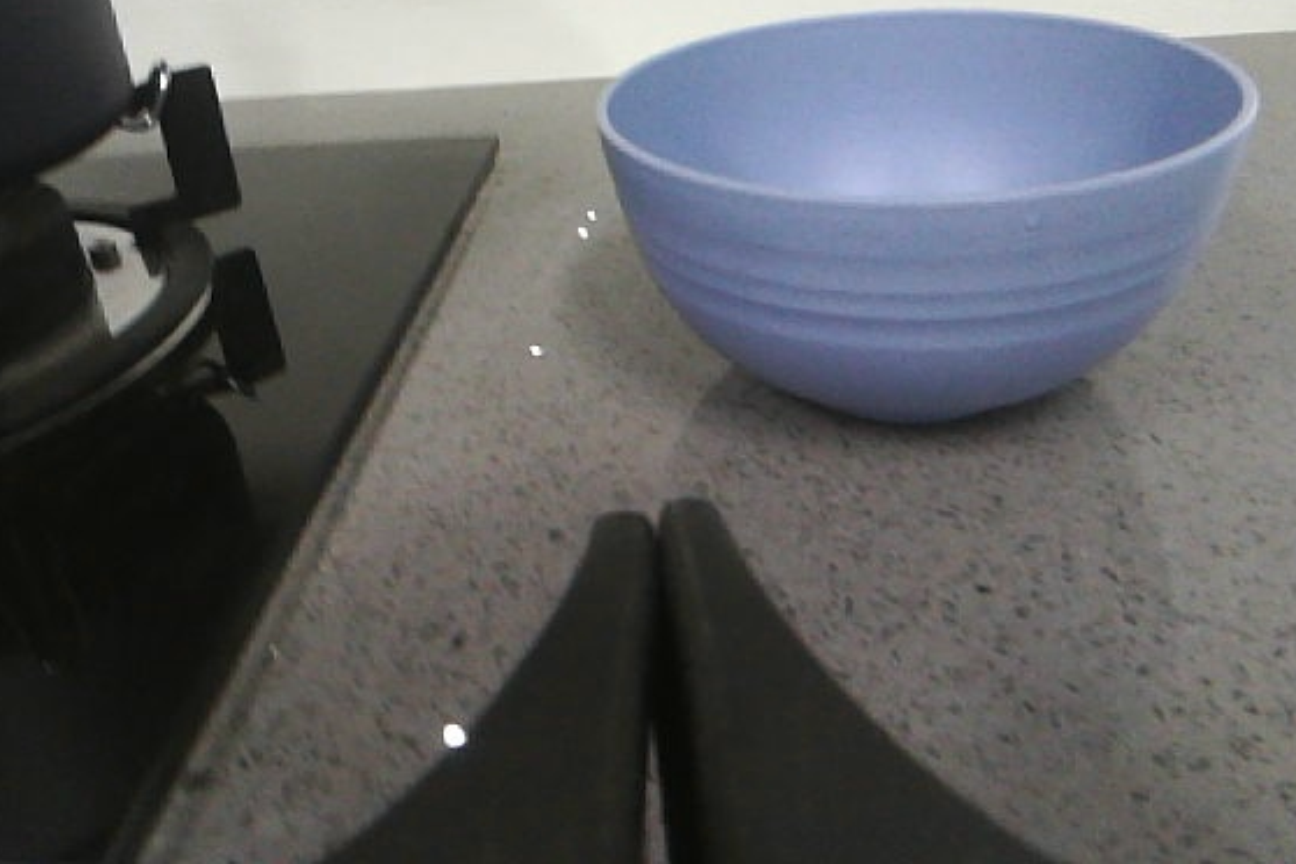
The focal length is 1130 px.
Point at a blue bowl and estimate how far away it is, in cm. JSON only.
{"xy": [932, 203], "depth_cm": 20.5}
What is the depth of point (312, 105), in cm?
56.8
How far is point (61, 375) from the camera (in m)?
0.304
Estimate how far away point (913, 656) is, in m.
0.207
